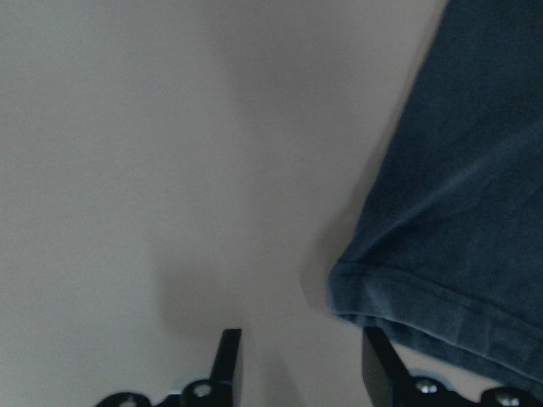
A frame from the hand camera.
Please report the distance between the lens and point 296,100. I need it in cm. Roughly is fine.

Roughly 19 cm.

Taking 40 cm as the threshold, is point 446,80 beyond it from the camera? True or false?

false

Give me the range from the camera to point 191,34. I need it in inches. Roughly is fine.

7 in or so.

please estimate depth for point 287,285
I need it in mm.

Close to 190 mm.

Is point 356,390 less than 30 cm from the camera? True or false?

true

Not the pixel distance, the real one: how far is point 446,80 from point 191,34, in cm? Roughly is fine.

Just about 13 cm.

